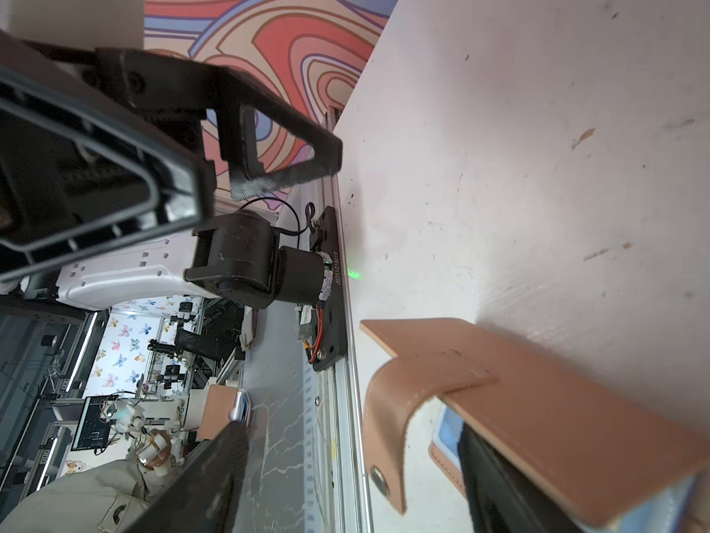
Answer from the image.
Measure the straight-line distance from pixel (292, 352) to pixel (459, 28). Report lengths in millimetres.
That's roughly 408 mm.

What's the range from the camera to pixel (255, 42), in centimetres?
About 44.1 cm.

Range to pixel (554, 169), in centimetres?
Roughly 15.6 cm.

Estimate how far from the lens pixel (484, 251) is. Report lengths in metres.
It's about 0.184 m away.

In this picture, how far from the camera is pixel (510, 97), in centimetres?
19.0 cm or so.

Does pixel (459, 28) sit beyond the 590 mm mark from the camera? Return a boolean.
False

